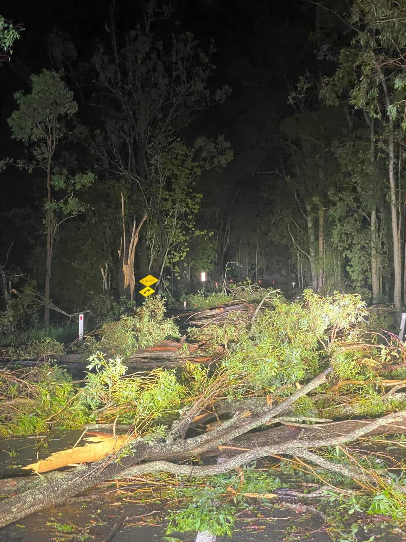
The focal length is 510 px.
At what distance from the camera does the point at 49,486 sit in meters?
4.48

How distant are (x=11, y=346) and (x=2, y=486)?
8675 millimetres

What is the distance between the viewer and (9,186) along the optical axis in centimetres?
2945

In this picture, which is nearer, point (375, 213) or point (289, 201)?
point (375, 213)

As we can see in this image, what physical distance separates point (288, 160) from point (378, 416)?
3361 cm

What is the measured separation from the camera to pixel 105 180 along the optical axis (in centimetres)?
2777

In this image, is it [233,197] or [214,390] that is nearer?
[214,390]

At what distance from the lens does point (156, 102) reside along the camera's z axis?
2631 cm

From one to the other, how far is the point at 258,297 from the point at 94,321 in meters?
10.3

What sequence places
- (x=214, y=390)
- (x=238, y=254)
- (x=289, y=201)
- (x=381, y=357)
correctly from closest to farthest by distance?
(x=214, y=390) < (x=381, y=357) < (x=289, y=201) < (x=238, y=254)

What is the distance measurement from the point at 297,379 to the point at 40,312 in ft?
89.3

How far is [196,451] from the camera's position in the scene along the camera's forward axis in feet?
17.9

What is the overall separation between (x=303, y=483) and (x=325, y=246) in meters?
33.0

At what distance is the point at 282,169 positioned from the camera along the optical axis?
130 feet

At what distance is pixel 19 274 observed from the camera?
27688 mm

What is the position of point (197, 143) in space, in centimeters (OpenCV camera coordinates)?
(-32, -737, 2942)

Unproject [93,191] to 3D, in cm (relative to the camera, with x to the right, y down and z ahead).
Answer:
(-599, -435, 2758)

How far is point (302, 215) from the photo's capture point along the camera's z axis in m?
40.7

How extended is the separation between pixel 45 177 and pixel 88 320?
8.19m

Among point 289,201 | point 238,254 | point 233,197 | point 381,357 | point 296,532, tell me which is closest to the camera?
point 296,532

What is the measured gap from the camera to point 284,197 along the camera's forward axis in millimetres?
41531

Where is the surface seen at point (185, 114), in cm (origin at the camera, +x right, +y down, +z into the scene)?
(-93, -852, 2764)

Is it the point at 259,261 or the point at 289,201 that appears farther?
the point at 259,261
